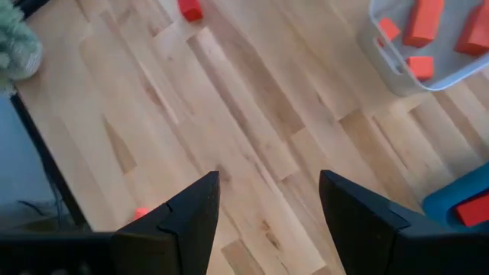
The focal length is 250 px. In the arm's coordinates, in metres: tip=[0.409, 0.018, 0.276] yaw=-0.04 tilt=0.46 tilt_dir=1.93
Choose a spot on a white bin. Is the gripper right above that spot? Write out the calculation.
White bin: pixel (455, 65)
Going straight down, the gripper lands at: (290, 161)
Offset right in the image ≈ 0.239 m
Offset up in the image ≈ 0.141 m
Image right, in the arm's axes = (cos(yaw), sin(yaw)) = (cos(-0.04), sin(-0.04)) = (0.999, -0.040)
Image up, in the arm's axes = (-sin(yaw), cos(yaw)) = (0.040, 0.999)
Move = offset right × image right + offset up × image up = 0.239 × (0.999, -0.040) + 0.141 × (0.040, 0.999) = (0.244, 0.131) m
Goal = tip + move = (0.409, 0.018) + (0.244, 0.131) = (0.653, 0.149) m
Length of the move = √(0.244² + 0.131²) = 0.277 m
Lined up (within 0.02 m)? 0.277 ≥ 0.02, so no
